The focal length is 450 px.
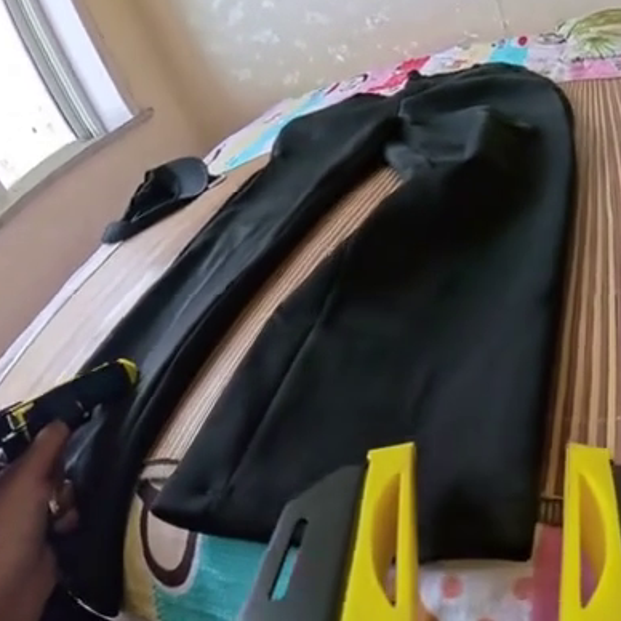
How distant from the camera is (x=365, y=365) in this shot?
23.0 centimetres

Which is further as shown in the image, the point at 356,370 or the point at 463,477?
the point at 356,370

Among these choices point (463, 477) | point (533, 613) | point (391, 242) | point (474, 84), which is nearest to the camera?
point (533, 613)

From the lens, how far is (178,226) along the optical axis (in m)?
0.840

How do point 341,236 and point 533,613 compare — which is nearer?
point 533,613

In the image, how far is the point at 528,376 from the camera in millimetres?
169

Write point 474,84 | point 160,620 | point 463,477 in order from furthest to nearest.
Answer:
point 474,84 → point 160,620 → point 463,477

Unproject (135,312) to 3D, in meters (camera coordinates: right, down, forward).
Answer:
(-0.181, -0.006, 0.474)

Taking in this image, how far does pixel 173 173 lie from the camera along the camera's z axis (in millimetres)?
1063

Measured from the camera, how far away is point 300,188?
55.5cm

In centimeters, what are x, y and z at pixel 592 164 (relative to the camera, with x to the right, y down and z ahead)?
(23.0, -14.7, 34.6)

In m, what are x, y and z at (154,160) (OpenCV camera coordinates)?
(-0.606, -0.576, 1.732)

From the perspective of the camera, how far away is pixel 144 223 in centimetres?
102.0

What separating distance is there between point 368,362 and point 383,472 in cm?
13.4

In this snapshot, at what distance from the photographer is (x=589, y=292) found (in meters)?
0.207

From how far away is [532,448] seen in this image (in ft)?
0.464

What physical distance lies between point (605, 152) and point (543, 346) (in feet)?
0.962

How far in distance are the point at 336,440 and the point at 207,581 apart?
0.311 feet

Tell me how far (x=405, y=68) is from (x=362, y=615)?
152.3 cm

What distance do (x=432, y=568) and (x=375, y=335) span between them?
0.445ft

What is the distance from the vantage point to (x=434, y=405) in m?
0.186

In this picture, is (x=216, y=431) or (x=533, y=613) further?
(x=216, y=431)

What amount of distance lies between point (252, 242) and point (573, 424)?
0.371 meters
